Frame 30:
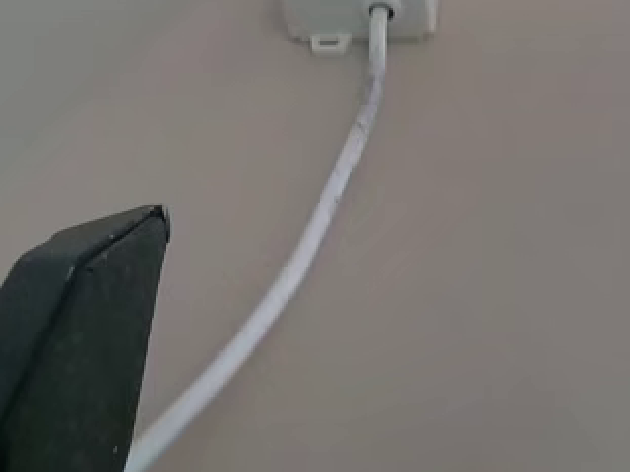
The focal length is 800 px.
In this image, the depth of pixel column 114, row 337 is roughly 8.4 cm.
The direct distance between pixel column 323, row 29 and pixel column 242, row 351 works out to 14.0 cm.
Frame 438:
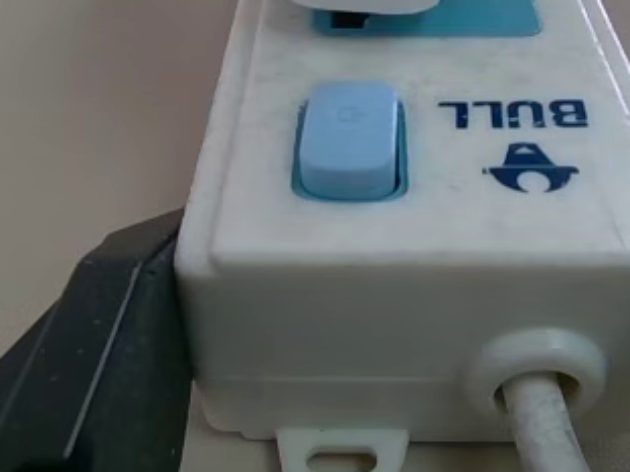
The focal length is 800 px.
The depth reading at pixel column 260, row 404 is 9.9 cm.
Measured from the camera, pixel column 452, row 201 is 8.8 cm away.
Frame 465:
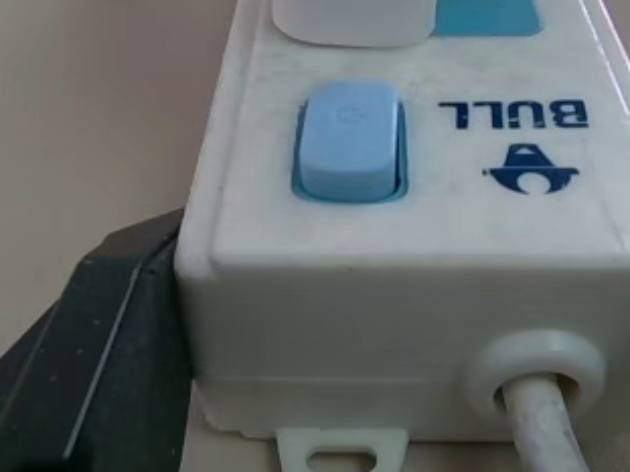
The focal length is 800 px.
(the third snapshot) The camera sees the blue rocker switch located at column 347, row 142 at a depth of 9.1 cm.
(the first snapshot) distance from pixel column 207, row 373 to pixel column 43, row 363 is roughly 13.6 cm
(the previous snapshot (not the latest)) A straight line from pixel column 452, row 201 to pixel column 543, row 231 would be 1.0 cm long.
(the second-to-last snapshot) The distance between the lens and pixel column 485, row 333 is 8.7 cm.
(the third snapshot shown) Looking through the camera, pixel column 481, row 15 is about 11.6 cm away.
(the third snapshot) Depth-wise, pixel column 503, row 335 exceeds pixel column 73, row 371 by 2.1 cm.
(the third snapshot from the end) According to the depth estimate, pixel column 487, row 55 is 28.4 cm from the camera.
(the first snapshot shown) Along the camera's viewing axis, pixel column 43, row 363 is 6.7 cm out.
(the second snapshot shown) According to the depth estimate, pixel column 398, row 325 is 8.7 cm from the camera.
